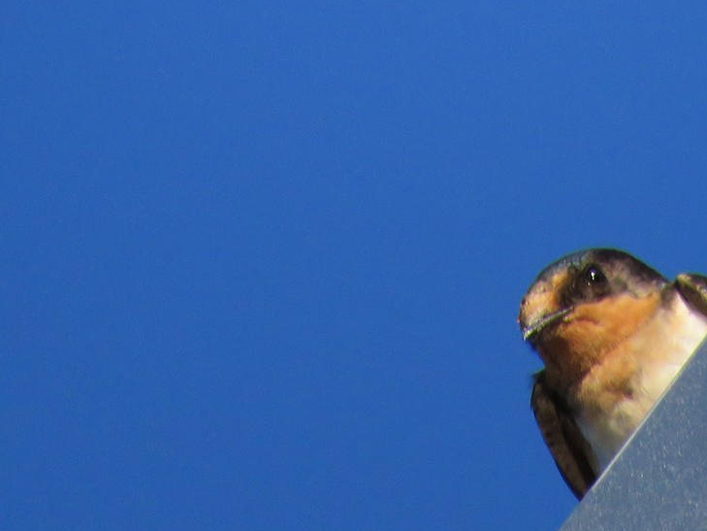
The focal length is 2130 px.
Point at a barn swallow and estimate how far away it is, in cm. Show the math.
Pixel: (607, 350)
Edge pixels: (554, 460), (650, 267)
Apparent size = √((650 − 554)² + (460 − 267)²) = 216 px
Real size ≈ 4.6 cm
Distance = focal length × real size ÷ apparent size = 2130 × 4.6 ÷ 216 = 45.4 cm
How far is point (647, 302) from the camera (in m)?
0.458
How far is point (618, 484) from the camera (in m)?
0.262
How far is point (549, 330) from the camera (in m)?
0.460
